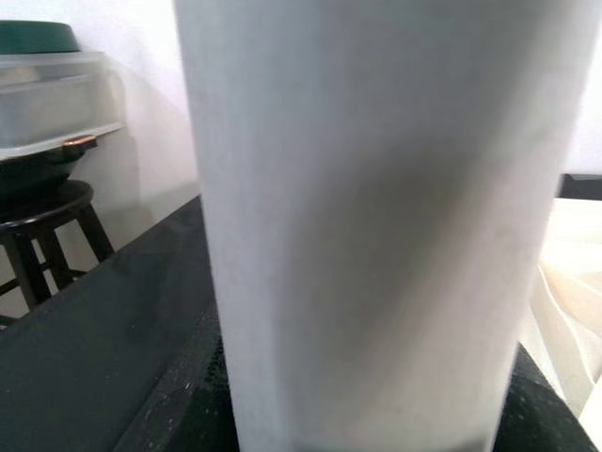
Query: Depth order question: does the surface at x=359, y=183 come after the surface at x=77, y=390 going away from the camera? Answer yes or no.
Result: No.
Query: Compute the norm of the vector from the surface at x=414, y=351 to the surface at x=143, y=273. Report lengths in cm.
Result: About 38.2 centimeters.
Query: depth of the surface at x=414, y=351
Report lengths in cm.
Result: About 5.9 centimeters.
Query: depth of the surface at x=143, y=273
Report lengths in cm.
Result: About 39.4 centimeters.
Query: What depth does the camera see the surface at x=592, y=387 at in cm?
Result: About 21.6 centimeters.
